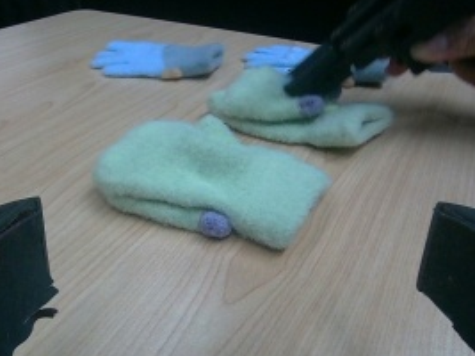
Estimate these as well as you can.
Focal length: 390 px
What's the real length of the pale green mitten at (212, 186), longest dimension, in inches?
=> 4.2 inches
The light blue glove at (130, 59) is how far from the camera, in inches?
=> 14.6 inches
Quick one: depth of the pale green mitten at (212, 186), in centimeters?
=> 18.8 centimeters
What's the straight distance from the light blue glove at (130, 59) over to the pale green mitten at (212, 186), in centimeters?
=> 23.5 centimeters
